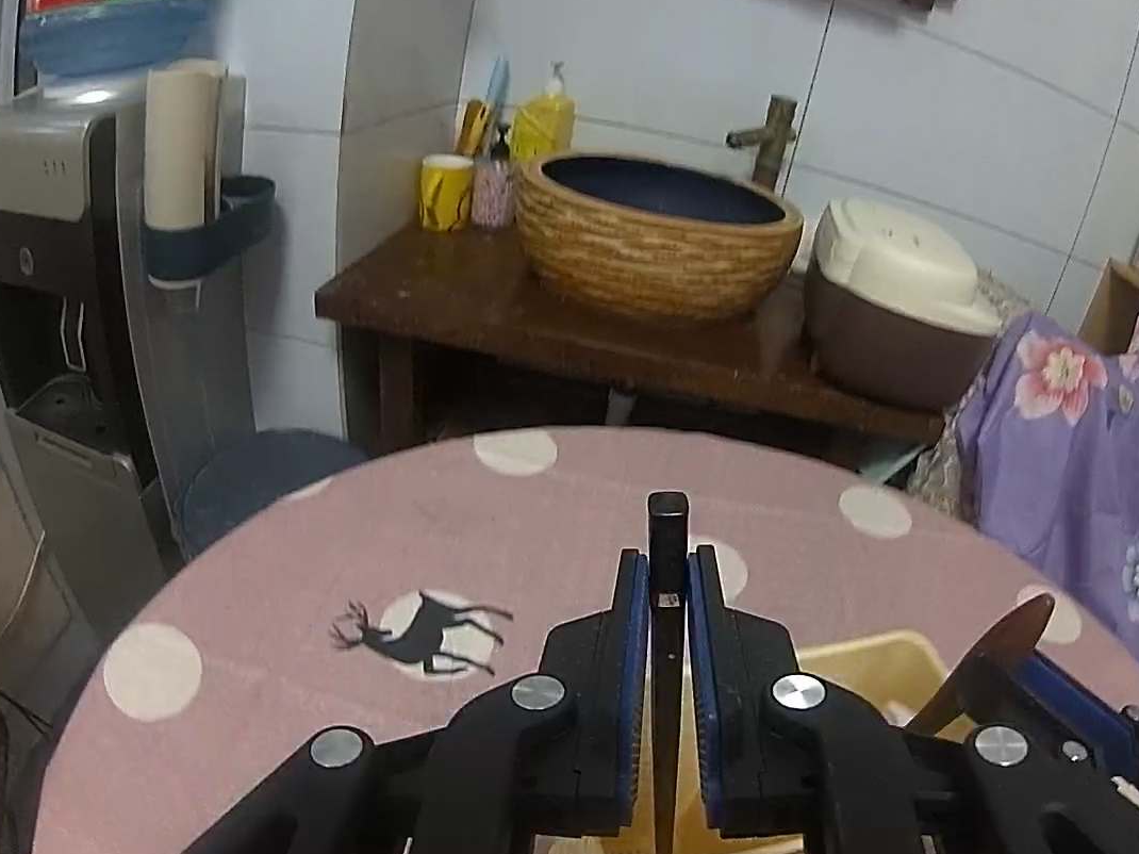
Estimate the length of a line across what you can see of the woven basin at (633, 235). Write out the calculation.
True span ≈ 33.7 cm
Opposite edges: (517, 208), (784, 271)
Apparent span = √((784 - 517)² + (271 - 208)²) = 274 px
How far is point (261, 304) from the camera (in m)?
0.786
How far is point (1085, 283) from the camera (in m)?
1.115
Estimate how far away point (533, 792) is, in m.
0.064
